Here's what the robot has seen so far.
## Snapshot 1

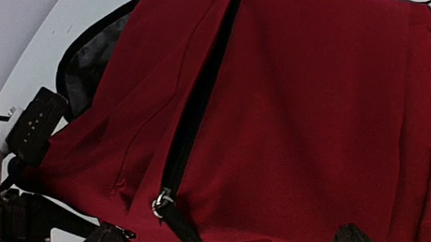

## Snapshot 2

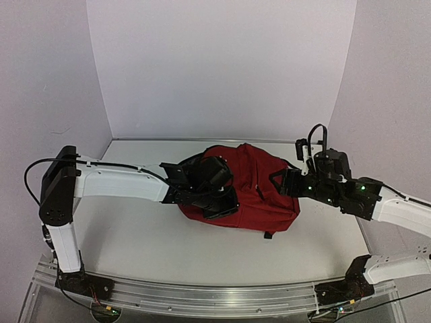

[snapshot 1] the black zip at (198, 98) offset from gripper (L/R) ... Left: 2.3 centimeters.
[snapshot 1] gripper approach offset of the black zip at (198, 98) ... 10.7 centimeters.
